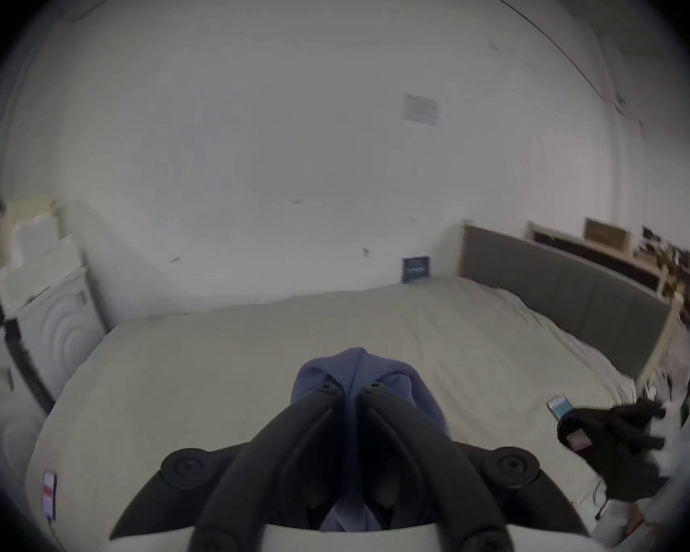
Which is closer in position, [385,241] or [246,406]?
[246,406]

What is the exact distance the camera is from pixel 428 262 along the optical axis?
51.56 inches

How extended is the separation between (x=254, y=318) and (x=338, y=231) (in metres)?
0.57

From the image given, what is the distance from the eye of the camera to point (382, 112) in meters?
0.96

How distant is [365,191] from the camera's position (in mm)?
1087

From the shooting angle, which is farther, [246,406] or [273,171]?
[273,171]

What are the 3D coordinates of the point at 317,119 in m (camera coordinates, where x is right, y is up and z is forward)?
(-0.130, 0.740, 0.915)

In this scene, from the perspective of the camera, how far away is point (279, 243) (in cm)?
106.5

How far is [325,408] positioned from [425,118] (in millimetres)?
1386

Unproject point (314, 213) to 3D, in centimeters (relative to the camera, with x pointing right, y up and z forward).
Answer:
(-14.7, 29.7, 106.2)

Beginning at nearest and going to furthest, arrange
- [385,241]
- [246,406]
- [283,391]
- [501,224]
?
1. [246,406]
2. [283,391]
3. [385,241]
4. [501,224]

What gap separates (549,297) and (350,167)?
105.3 cm

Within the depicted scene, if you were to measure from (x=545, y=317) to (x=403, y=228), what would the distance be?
831mm

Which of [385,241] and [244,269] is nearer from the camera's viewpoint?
[244,269]

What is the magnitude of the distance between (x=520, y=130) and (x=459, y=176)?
2.612ft

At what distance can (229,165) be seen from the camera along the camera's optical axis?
2.924 ft

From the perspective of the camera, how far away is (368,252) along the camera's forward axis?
119.4cm

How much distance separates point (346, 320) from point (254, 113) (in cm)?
102.8

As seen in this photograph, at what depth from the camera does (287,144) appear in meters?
0.93

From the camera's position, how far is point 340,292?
117.4 cm

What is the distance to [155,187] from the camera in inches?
31.95

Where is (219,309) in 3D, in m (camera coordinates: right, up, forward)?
(-0.612, -0.161, 1.001)

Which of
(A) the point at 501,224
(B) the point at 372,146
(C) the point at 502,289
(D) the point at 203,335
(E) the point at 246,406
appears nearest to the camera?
(E) the point at 246,406
